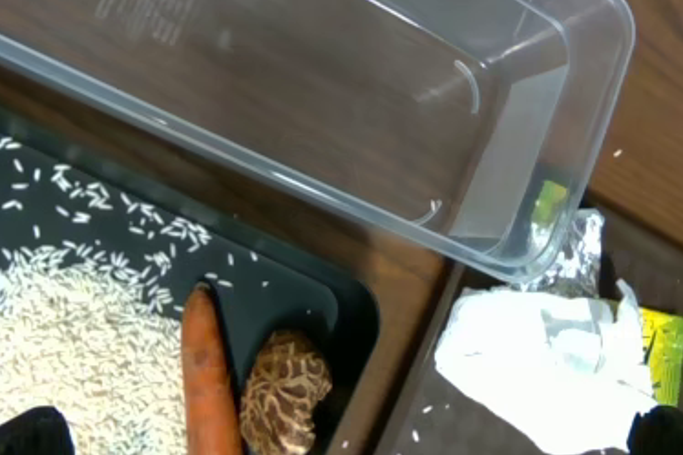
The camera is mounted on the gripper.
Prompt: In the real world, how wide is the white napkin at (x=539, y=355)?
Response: 107 millimetres

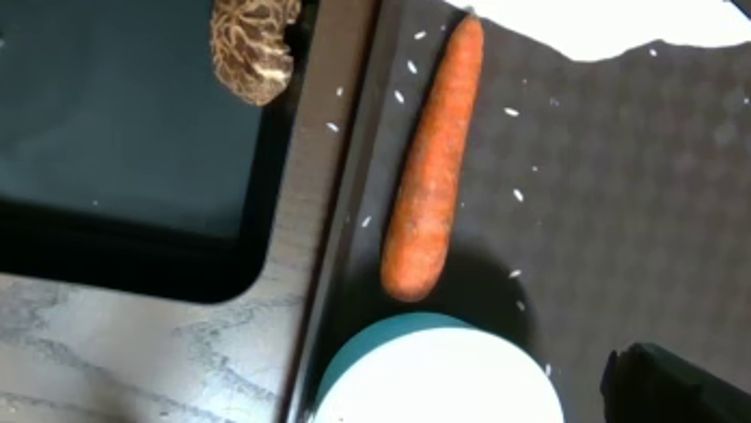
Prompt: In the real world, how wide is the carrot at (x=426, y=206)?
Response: 24 millimetres

